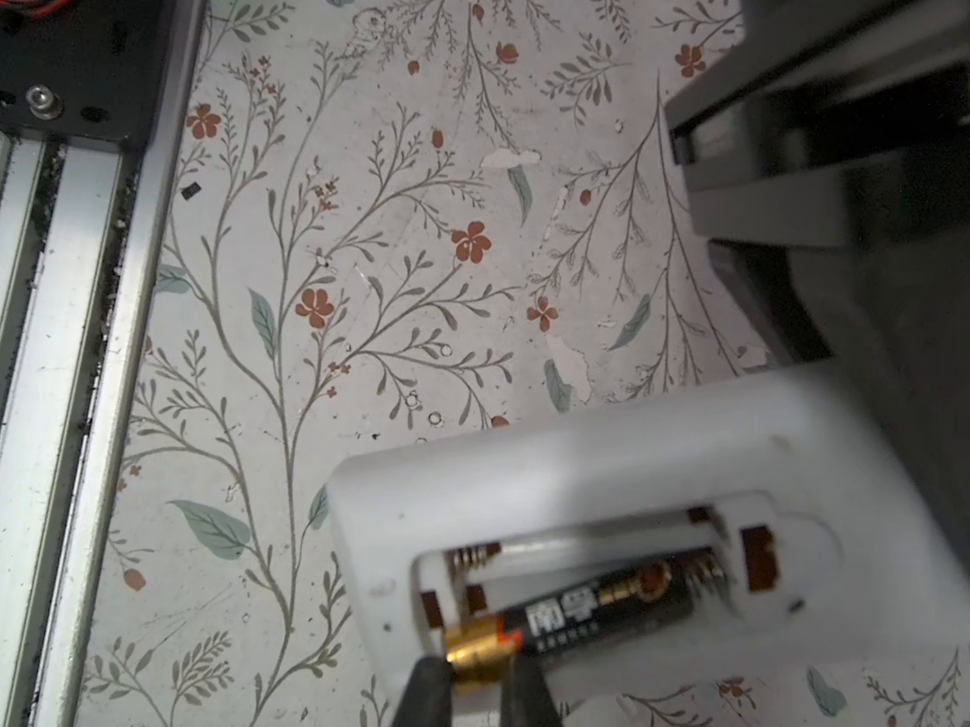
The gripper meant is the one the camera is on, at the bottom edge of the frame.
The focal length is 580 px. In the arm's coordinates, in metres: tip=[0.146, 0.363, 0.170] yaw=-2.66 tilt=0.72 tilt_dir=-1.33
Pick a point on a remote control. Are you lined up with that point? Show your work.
Remote control: pixel (550, 465)
Spot straight below the gripper: (471, 689)
Offset right in the image ≈ 0.012 m
Offset up in the image ≈ 0.033 m
Image right, in the arm's axes = (cos(yaw), sin(yaw)) = (cos(-2.66), sin(-2.66)) = (-0.886, -0.463)
Image up, in the arm's axes = (-sin(yaw), cos(yaw)) = (0.463, -0.886)
Move = offset right × image right + offset up × image up = 0.012 × (-0.886, -0.463) + 0.033 × (0.463, -0.886) = (0.005, -0.035) m
Target = tip + move = (0.146, 0.363) + (0.005, -0.035) = (0.151, 0.328) m
Length of the move = √(0.005² + (-0.035)²) = 0.035 m
Lined up (within 0.02 m)? 0.035 ≥ 0.02, so no
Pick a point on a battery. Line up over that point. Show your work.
Battery: pixel (605, 607)
Spot straight below the gripper: (471, 689)
Offset right in the image ≈ 0.022 m
Offset up in the image ≈ 0.011 m
Image right, in the arm's axes = (cos(yaw), sin(yaw)) = (cos(-2.66), sin(-2.66)) = (-0.886, -0.463)
Image up, in the arm's axes = (-sin(yaw), cos(yaw)) = (0.463, -0.886)
Move = offset right × image right + offset up × image up = 0.022 × (-0.886, -0.463) + 0.011 × (0.463, -0.886) = (-0.014, -0.020) m
Target = tip + move = (0.146, 0.363) + (-0.014, -0.020) = (0.132, 0.343) m
Length of the move = √((-0.014)² + (-0.020)²) = 0.024 m
Already lined up (within 0.02 m)? 0.024 ≥ 0.02, so no
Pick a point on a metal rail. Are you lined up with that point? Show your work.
Metal rail: pixel (52, 304)
Spot straight below the gripper: (471, 689)
Offset right in the image ≈ -0.140 m
Offset up in the image ≈ 0.101 m
Image right, in the arm's axes = (cos(yaw), sin(yaw)) = (cos(-2.66), sin(-2.66)) = (-0.886, -0.463)
Image up, in the arm's axes = (-sin(yaw), cos(yaw)) = (0.463, -0.886)
Move = offset right × image right + offset up × image up = -0.140 × (-0.886, -0.463) + 0.101 × (0.463, -0.886) = (0.171, -0.025) m
Target = tip + move = (0.146, 0.363) + (0.171, -0.025) = (0.317, 0.338) m
Length of the move = √(0.171² + (-0.025)²) = 0.173 m
Lined up (within 0.02 m)? 0.173 ≥ 0.02, so no
